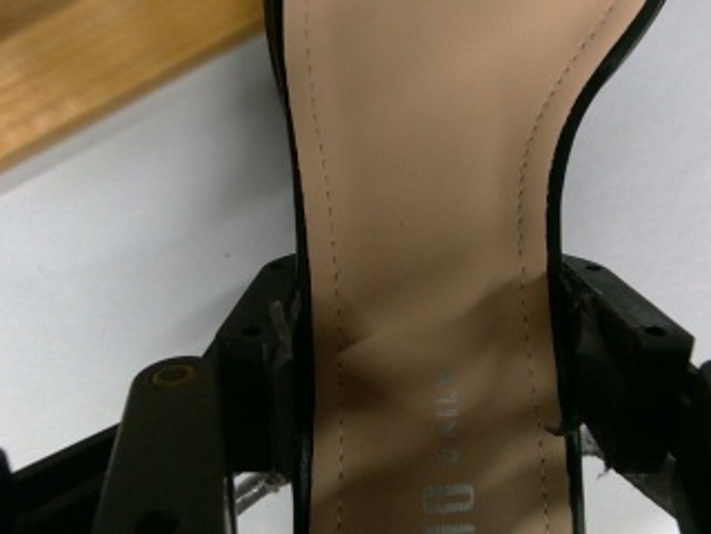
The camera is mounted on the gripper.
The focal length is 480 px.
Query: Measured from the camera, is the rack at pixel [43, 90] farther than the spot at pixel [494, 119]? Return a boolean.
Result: True
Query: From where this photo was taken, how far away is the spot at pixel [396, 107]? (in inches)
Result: 3.1 in.
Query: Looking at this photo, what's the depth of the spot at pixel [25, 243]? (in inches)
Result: 5.0 in.
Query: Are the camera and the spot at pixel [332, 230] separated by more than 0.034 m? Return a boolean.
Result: True
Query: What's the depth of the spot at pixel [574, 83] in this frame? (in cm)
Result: 7.8 cm.
